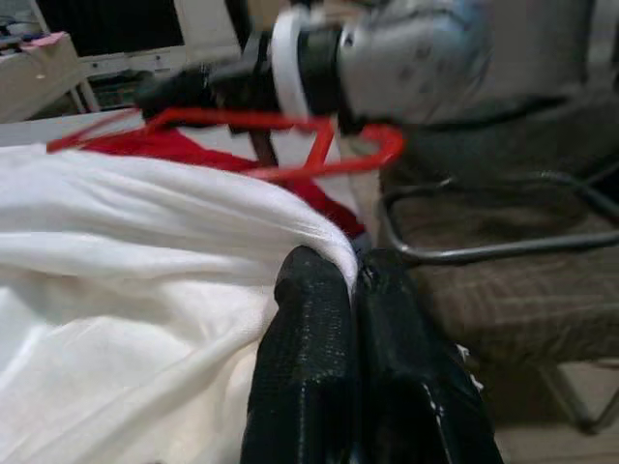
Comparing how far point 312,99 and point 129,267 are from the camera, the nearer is point 129,267.
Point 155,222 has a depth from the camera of 118 mm.
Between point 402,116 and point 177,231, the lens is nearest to point 177,231.
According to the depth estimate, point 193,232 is 115 mm from the camera.
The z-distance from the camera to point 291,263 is 81 mm.
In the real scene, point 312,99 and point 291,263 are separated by 151 mm, point to point.
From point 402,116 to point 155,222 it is 149 mm.
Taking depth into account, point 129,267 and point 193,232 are 26 mm apart.
